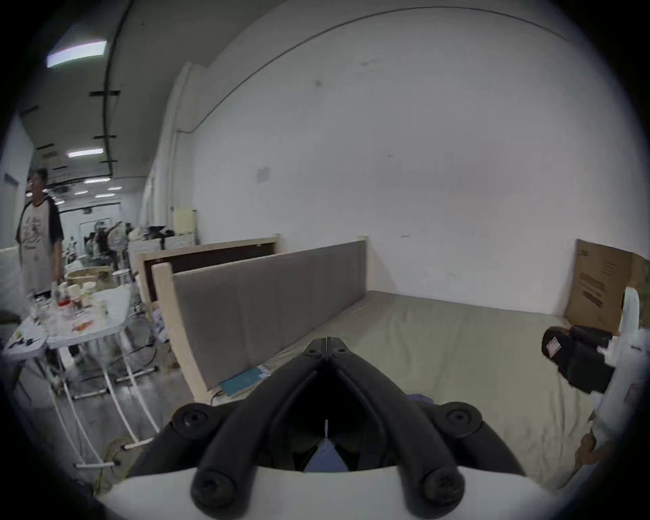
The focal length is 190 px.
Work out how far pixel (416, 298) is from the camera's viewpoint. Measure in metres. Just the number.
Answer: 1.126
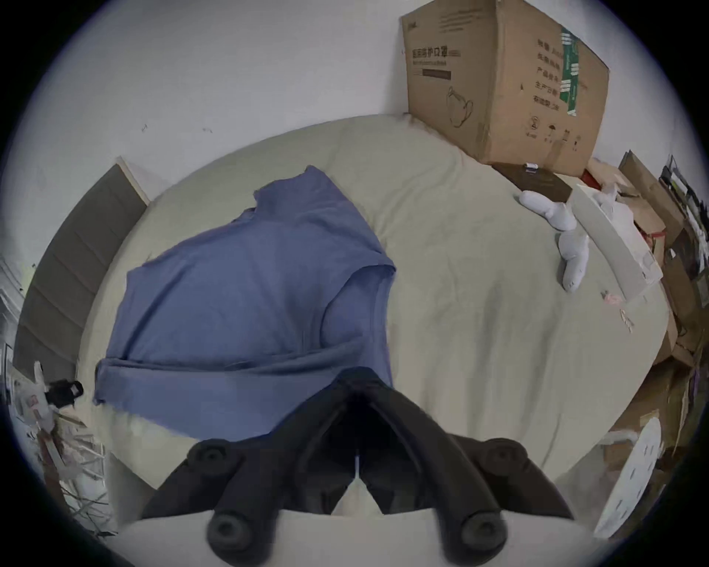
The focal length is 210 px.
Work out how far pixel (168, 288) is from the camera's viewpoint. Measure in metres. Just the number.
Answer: 0.264
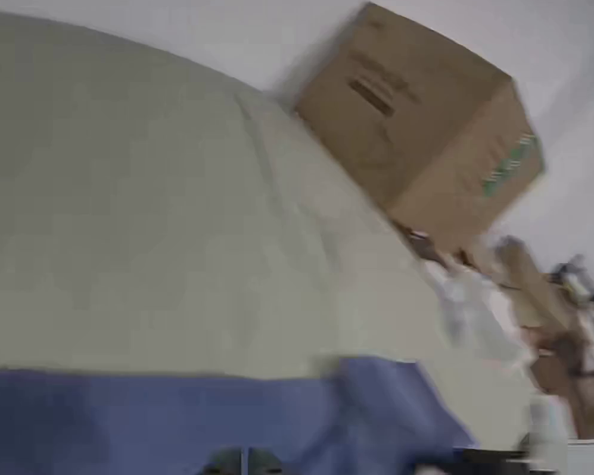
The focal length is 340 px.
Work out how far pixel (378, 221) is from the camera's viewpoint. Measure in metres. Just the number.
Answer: 0.544
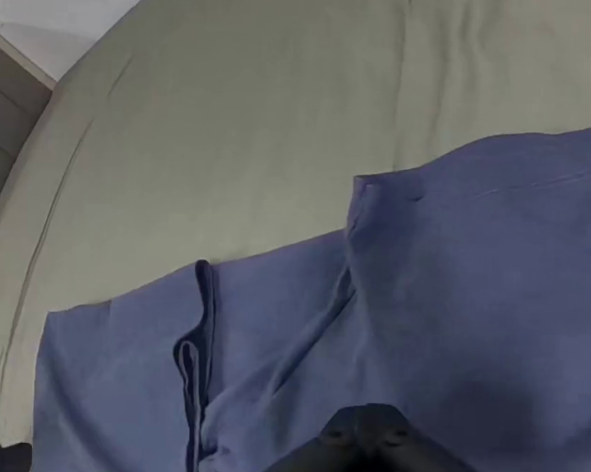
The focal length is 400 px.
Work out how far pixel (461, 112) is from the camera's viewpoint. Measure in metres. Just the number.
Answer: 0.202
